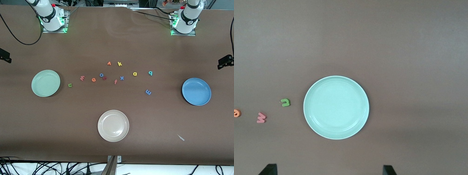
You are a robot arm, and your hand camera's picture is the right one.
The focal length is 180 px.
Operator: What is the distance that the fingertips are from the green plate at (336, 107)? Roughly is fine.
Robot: approximately 40 centimeters
